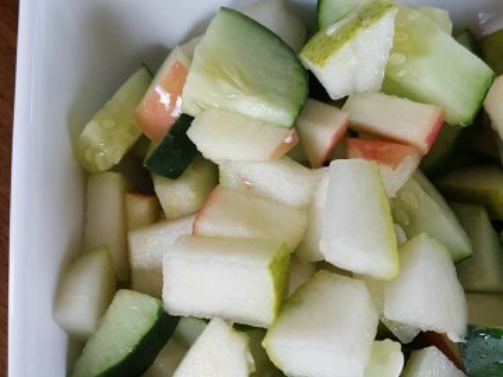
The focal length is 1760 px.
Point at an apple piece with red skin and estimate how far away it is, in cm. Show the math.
Pixel: (396, 119)
Opposite edges: (344, 106), (439, 130)
Span in pixels = √((439 - 344)² + (130 - 106)²) = 98 px
Real span ≈ 2.0 cm
Distance from the camera = focal length · real span / span in pixels = 1760 · 2.0 / 98 = 35.9 cm
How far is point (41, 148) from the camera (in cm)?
34.5
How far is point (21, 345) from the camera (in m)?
0.337
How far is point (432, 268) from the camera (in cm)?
34.4
